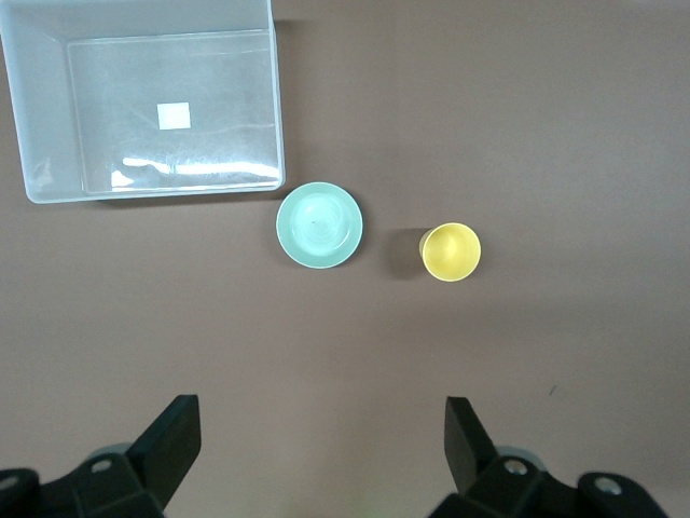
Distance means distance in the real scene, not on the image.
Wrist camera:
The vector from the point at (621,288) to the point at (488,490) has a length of 672 mm.
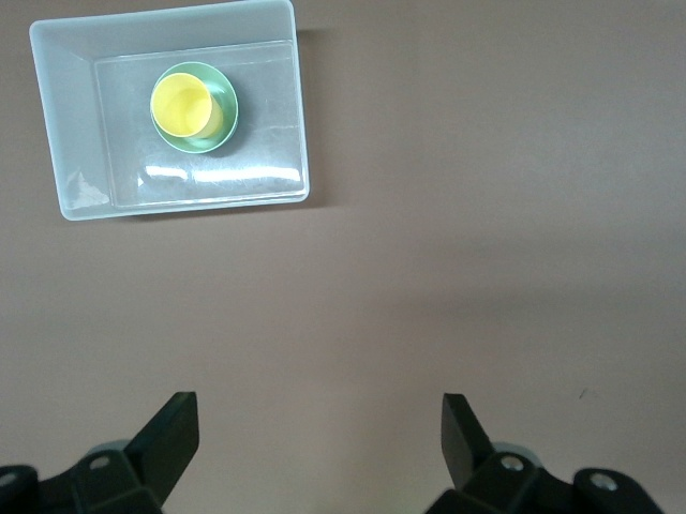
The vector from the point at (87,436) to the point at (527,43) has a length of 907 mm.
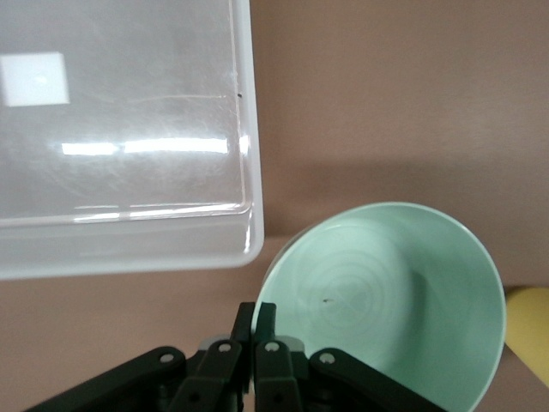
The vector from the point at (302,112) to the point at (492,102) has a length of 142 mm.
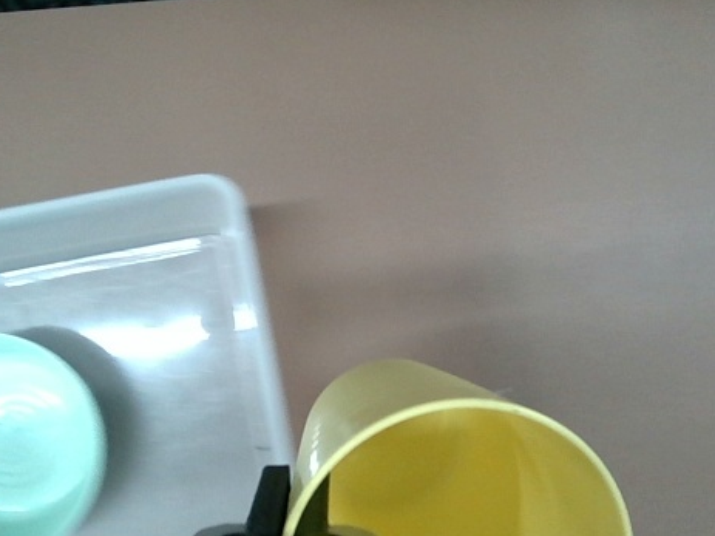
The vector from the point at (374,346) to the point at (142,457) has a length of 152 mm.
